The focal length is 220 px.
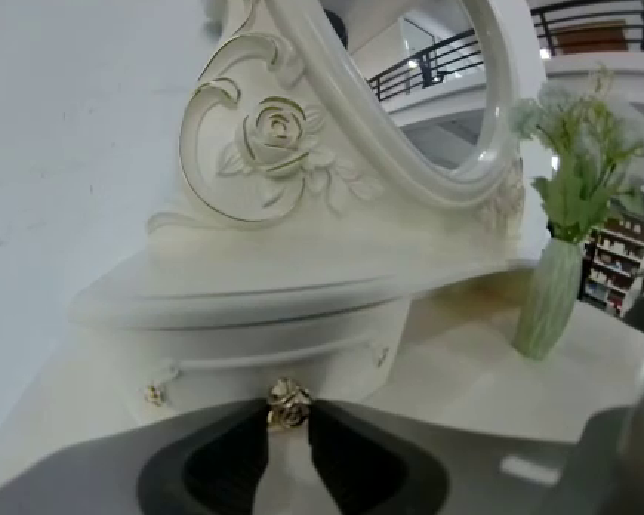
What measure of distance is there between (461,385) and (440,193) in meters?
0.23

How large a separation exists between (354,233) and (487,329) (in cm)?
21.5

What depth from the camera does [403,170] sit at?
24.7cm

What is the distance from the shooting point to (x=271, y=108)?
176 mm

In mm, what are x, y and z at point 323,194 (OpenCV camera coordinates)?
(2, -62, 223)

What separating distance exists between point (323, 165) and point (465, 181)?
0.22 metres

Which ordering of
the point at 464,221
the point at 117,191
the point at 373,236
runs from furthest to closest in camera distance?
1. the point at 464,221
2. the point at 373,236
3. the point at 117,191

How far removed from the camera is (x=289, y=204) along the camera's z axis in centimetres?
20.8

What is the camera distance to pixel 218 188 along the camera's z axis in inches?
6.95

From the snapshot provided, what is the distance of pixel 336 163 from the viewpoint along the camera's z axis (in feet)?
0.72

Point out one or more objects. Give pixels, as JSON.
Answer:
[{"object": "curved small drawer", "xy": [234, 354]}, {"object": "oval mirror", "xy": [398, 45]}]

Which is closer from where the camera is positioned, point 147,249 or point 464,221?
point 147,249

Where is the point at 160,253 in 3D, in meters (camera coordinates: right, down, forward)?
(-0.145, -0.007, 0.172)

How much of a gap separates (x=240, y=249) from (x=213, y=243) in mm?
25

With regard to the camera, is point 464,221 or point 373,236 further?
point 464,221

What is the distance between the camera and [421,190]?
26.7cm

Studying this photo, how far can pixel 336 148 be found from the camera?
21.7 centimetres

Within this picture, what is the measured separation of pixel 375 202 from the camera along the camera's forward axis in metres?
0.25
